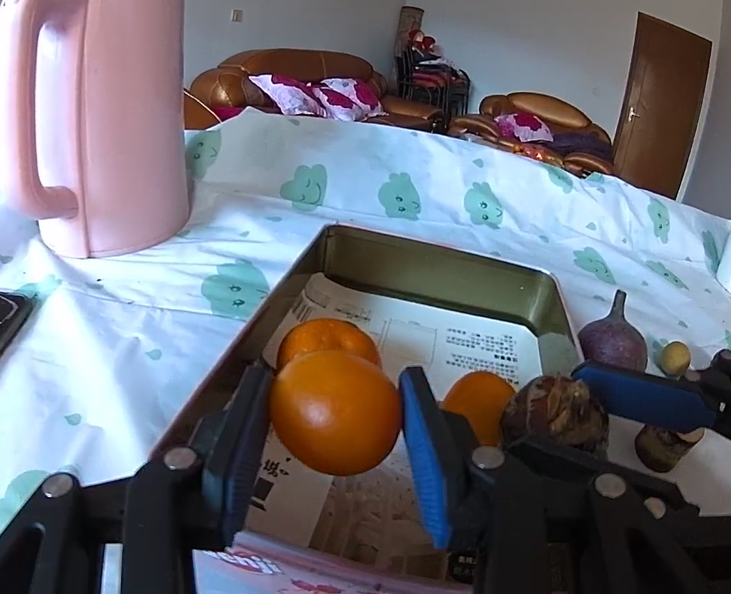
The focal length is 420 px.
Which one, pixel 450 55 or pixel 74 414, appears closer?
pixel 74 414

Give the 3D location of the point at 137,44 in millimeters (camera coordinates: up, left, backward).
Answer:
(170, 152, -213)

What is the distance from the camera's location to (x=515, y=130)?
3.229 m

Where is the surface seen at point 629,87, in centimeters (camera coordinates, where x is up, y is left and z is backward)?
(205.5, -274.5, -324.1)

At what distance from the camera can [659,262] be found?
1.397ft

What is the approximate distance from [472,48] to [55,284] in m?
4.712

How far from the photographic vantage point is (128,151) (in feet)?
0.814

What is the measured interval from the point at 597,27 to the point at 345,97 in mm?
2876

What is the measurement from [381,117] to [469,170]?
2.818 meters

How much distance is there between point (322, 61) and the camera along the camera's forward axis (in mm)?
2904

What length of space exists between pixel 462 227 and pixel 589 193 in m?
0.195

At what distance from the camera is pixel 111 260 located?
0.871 feet

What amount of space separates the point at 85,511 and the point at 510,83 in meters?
4.685

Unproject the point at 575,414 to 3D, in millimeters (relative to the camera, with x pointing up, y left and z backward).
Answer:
(-37, -66, -115)

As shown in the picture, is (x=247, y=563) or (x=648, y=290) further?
(x=648, y=290)

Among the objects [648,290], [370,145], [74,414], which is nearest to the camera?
[74,414]

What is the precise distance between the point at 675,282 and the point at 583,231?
5.15 inches

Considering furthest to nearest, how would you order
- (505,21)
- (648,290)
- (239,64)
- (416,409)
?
(505,21) → (239,64) → (648,290) → (416,409)

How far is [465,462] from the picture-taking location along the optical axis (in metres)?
0.081

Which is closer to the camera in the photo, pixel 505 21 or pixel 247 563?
pixel 247 563

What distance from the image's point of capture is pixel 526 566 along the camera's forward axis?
53mm

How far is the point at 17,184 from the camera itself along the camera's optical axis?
17.3 centimetres

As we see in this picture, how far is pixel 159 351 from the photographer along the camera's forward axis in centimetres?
19.5
